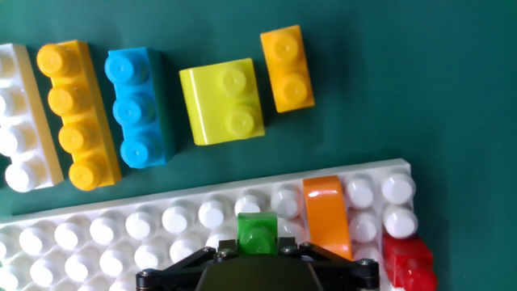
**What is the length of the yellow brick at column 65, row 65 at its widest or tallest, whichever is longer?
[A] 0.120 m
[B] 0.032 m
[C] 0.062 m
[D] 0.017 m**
A

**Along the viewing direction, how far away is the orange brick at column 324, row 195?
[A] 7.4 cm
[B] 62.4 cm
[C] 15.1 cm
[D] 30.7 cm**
D

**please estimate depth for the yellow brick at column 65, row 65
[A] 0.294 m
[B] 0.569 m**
A

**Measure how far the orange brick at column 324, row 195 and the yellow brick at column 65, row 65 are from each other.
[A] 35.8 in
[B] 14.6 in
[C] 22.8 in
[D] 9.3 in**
D

